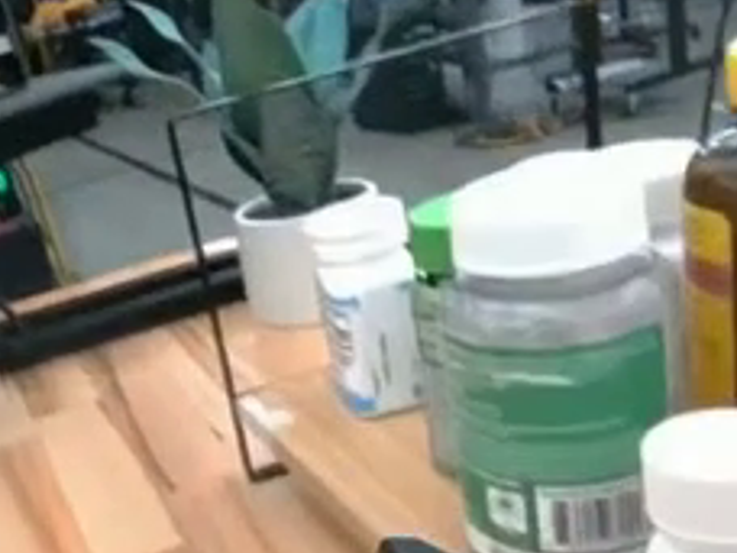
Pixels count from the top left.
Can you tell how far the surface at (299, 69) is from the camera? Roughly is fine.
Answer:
The depth is 65cm.
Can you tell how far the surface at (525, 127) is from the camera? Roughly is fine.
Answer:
The depth is 453cm.
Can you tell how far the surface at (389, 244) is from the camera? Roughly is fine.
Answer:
The depth is 44cm.
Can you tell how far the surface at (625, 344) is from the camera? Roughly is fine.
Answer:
The depth is 30cm.
